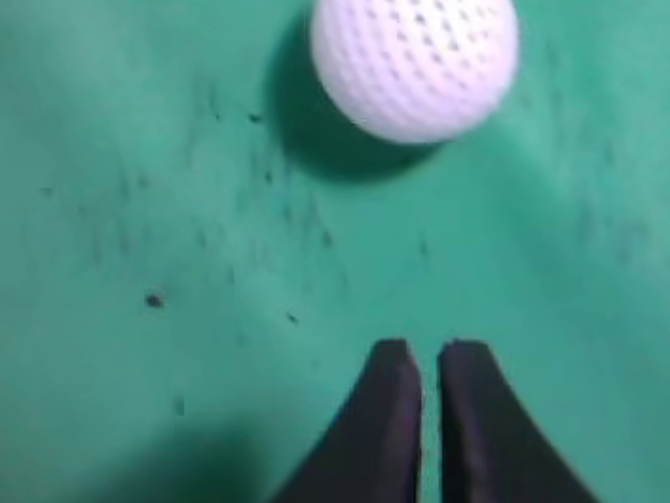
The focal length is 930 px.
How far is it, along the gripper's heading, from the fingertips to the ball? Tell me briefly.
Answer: Approximately 6.9 centimetres.
